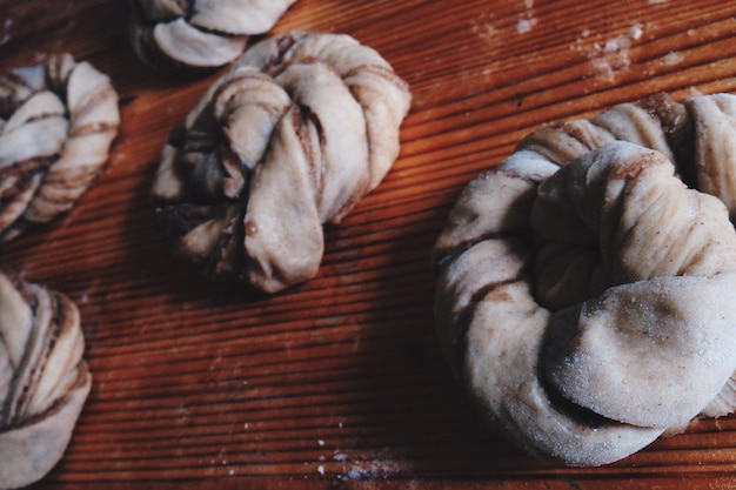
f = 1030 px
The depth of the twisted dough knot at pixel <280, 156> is 30 centimeters.
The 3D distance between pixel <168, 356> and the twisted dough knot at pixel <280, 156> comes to 8 centimeters.
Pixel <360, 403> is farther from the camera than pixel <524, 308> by 4 centimeters.
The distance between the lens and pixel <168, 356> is 33 centimeters.
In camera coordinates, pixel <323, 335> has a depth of 31 centimeters.
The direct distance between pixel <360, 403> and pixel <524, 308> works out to 7 centimeters.
